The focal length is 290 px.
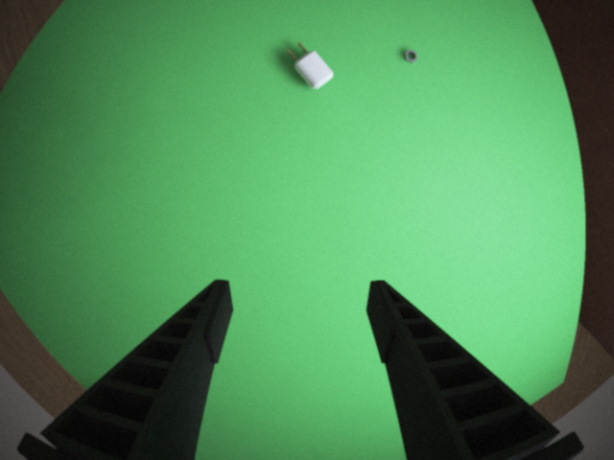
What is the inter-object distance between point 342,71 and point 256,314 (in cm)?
31.1

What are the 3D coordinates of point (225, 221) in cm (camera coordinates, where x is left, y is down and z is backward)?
(9.2, -0.9, -31.5)

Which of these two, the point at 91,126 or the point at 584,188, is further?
the point at 584,188

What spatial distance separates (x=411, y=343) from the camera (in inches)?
2.49

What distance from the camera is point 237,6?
0.739ft

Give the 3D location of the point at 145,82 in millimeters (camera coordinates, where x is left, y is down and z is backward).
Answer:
(180, -164, -252)

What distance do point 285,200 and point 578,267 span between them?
20.71 inches

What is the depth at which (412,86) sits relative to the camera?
25.9 cm

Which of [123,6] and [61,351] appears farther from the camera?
[61,351]

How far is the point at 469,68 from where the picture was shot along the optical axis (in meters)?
0.246

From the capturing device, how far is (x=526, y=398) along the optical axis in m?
0.501

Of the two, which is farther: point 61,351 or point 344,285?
point 61,351

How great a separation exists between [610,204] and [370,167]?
1.985 ft

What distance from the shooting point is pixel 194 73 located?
0.827 feet

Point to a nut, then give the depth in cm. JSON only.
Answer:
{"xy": [413, 56], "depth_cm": 24.3}

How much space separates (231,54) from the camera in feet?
0.808

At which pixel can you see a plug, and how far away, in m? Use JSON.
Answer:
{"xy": [312, 68], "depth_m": 0.230}

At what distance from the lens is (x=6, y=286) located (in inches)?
14.51

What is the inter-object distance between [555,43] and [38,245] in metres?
1.025
